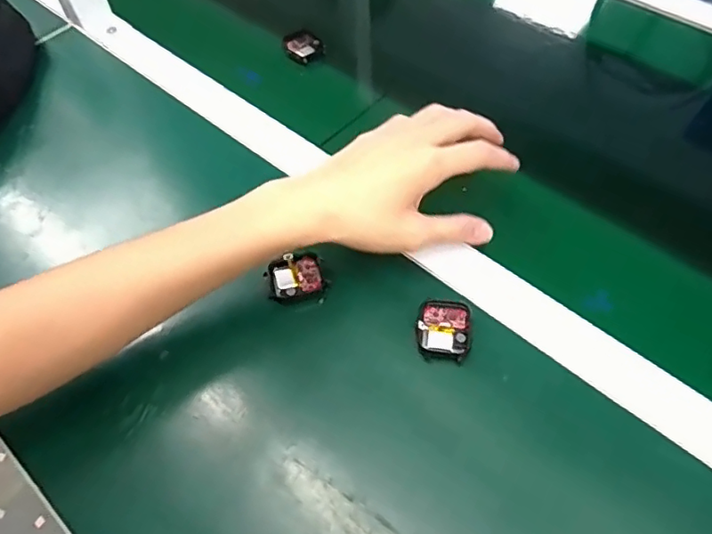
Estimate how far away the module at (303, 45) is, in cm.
61.4
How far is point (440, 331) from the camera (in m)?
0.407
